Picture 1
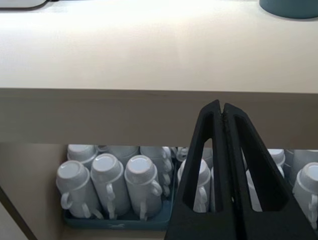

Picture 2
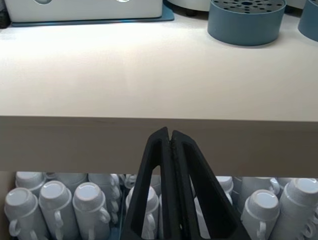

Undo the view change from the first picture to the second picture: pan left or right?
left
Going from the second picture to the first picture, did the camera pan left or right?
left
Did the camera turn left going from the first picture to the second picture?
no
